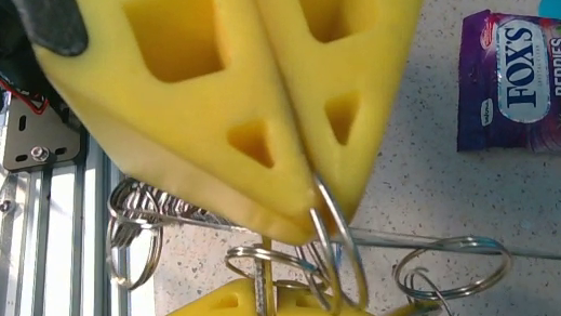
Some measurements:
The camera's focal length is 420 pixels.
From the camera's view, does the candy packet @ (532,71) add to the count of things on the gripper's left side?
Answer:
no
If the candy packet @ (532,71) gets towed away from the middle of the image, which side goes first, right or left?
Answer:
right
